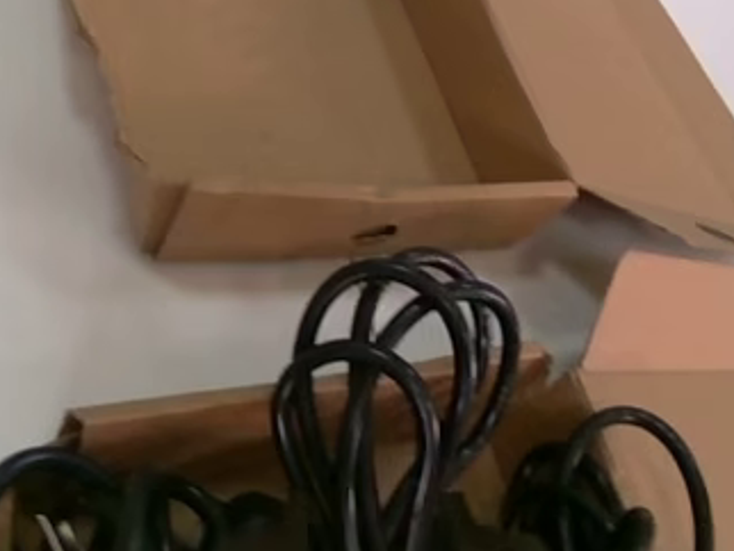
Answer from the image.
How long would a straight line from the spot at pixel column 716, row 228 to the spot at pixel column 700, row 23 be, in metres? 0.263
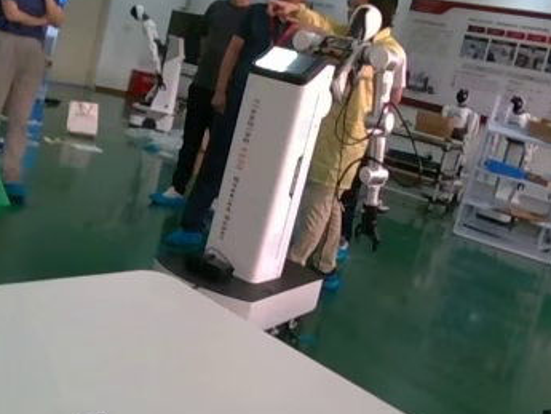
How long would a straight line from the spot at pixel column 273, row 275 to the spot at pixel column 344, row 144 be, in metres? 0.618
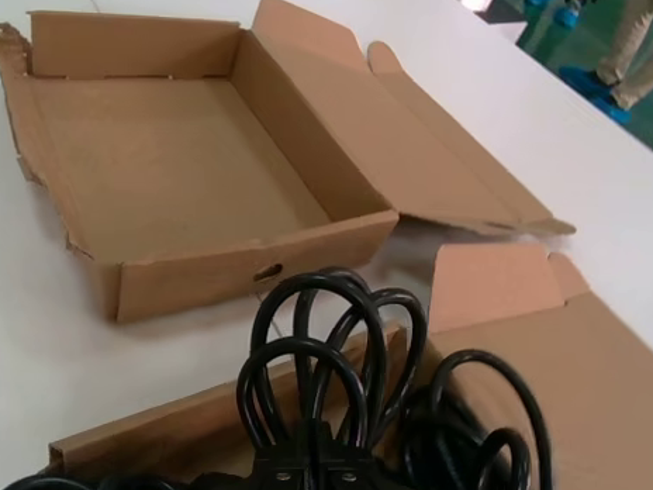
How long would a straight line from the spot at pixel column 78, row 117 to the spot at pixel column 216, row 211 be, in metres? 0.131
